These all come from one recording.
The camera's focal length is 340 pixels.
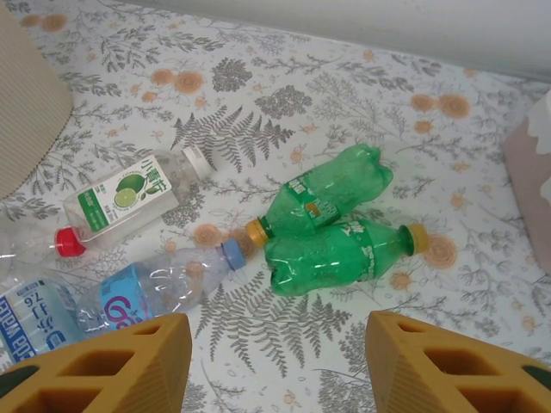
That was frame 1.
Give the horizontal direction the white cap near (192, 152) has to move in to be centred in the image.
right

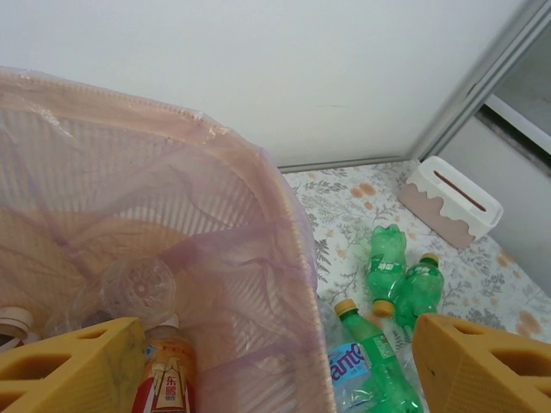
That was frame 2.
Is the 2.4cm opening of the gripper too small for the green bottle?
yes

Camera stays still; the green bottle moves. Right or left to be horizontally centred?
left

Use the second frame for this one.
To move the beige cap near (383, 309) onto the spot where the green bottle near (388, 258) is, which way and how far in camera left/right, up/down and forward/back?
right 1.8cm, up 7.2cm, forward 3.5cm

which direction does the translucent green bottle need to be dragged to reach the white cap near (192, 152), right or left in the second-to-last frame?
left

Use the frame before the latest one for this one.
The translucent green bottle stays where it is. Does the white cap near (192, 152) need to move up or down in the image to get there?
down

